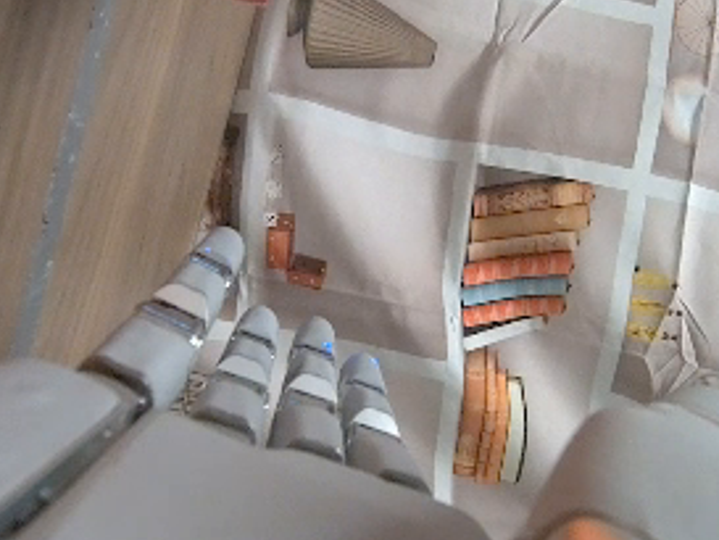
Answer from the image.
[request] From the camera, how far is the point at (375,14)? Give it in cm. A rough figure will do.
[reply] Around 54 cm
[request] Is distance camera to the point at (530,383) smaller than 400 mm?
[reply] No
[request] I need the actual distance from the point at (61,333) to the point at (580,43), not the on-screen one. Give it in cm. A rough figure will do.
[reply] Around 49 cm
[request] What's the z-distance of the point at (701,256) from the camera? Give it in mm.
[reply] Around 530 mm
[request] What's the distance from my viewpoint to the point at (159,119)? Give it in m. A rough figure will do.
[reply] Around 0.37 m
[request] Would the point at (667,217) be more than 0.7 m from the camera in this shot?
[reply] No
